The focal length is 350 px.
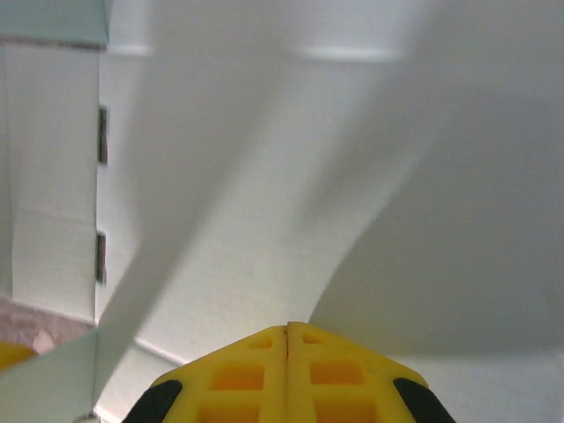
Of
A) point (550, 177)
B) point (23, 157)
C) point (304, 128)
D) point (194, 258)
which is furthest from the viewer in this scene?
point (23, 157)

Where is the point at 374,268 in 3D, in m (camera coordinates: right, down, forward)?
(0.023, 0.014, 0.087)

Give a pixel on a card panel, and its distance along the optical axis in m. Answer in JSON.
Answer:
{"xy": [265, 221], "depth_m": 0.099}

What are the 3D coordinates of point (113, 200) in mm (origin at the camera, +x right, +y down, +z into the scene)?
(-61, -4, 123)

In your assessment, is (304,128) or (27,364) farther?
(27,364)

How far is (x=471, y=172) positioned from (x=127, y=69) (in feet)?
0.35

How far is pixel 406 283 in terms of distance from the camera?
0.277 feet

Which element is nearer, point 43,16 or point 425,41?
point 425,41

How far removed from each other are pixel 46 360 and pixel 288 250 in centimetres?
9.7

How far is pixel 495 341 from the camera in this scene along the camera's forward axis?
7.8cm

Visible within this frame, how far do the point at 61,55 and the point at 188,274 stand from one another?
0.09 m

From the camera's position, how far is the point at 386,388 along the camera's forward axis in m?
0.06

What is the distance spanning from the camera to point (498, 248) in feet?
0.25

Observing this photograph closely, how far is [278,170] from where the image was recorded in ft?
0.31

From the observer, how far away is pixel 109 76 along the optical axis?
11.6 centimetres

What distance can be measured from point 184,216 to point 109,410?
0.09 metres

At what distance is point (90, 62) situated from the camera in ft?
0.39

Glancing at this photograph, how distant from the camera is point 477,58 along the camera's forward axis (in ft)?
0.24
